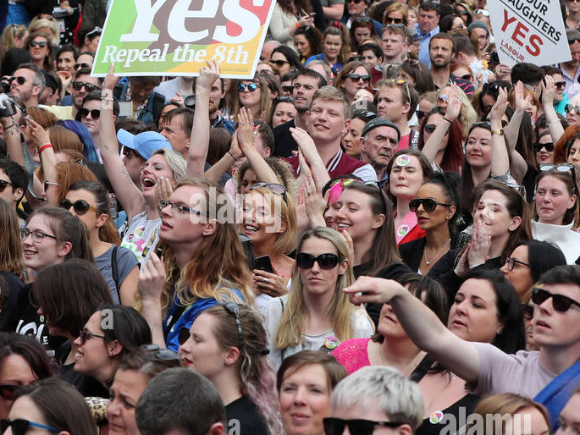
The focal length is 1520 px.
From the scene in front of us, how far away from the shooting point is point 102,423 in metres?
5.17

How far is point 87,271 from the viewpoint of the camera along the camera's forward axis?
6062 millimetres

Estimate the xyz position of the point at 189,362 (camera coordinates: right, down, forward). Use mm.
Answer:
(-355, 512, 5360)

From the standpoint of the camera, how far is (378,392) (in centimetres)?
415

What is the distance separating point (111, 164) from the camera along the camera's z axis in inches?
325

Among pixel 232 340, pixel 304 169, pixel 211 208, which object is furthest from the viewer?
pixel 304 169

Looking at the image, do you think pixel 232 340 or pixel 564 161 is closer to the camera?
pixel 232 340

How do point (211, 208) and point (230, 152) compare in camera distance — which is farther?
point (230, 152)

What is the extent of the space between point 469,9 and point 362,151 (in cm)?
998

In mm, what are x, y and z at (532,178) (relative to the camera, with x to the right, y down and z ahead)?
(1536, -249, 9740)

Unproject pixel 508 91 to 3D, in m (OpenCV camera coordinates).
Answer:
(1.39, -0.80, 9.75)

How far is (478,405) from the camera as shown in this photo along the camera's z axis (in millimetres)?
4779

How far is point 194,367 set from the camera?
5275 mm

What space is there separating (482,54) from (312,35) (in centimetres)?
178

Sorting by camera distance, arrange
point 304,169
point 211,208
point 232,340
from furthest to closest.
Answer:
1. point 304,169
2. point 211,208
3. point 232,340

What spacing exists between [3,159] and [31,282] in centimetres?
129

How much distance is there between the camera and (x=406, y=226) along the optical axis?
811 centimetres

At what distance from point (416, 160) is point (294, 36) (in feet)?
21.4

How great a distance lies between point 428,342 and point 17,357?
1.43 metres

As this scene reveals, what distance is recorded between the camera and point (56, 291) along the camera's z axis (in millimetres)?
6032

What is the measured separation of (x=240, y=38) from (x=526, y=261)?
420 cm

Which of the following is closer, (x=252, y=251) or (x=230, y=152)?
(x=252, y=251)

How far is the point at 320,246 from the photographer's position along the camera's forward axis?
6.12 metres
